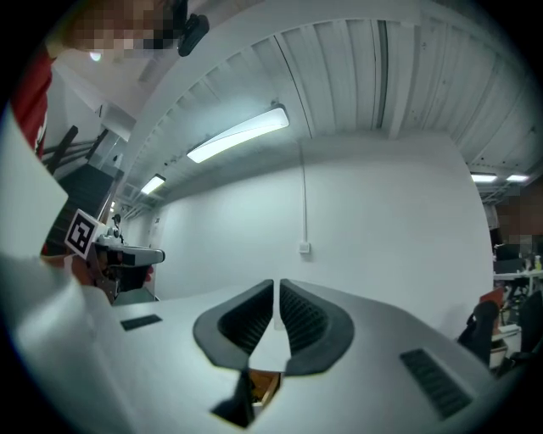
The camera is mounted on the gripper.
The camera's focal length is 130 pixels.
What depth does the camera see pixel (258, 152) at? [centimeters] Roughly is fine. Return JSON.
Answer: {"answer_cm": 171}
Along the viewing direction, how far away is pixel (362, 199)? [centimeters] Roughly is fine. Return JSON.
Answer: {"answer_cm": 97}
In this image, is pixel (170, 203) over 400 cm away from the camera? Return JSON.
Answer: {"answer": false}
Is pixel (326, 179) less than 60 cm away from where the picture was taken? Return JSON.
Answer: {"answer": false}
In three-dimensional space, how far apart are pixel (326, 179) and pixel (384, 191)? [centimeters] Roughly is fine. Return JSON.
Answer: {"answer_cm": 55}
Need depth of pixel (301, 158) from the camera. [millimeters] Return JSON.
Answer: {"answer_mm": 1381}
